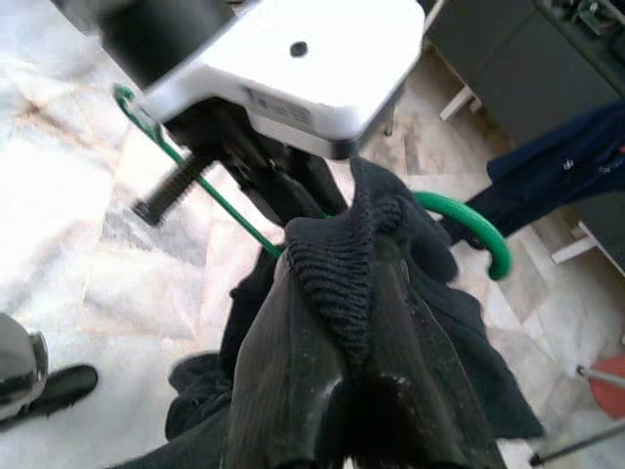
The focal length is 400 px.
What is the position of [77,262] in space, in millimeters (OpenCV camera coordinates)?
(-487, 67, 810)

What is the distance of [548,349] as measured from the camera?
1130 millimetres

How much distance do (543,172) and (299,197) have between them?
0.891 m

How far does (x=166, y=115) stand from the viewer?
140mm

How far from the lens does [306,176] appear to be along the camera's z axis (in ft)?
0.531

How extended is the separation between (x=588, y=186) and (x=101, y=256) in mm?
1088

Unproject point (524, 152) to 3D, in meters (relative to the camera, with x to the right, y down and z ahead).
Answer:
(0.473, -0.172, 0.868)

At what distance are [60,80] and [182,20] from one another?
1093mm

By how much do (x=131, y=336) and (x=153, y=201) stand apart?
742 millimetres

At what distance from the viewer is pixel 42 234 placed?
2.664 ft

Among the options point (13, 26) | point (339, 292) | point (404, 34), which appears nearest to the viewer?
point (339, 292)

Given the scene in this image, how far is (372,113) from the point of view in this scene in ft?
0.344

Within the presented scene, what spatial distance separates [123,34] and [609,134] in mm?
972

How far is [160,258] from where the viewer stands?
0.879 m

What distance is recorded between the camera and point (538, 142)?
85.2 cm

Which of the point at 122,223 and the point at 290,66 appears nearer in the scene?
the point at 290,66

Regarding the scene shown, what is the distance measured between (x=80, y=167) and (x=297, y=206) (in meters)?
0.924

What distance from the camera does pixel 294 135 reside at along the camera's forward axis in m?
0.118

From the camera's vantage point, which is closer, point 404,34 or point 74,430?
point 404,34

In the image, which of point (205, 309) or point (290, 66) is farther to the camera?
point (205, 309)

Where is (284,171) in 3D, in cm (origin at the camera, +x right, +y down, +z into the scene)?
(-1.1, -2.4, 16.0)

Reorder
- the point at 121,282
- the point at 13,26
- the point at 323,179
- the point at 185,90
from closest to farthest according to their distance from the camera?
the point at 185,90 → the point at 323,179 → the point at 121,282 → the point at 13,26

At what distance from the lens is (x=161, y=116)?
140mm
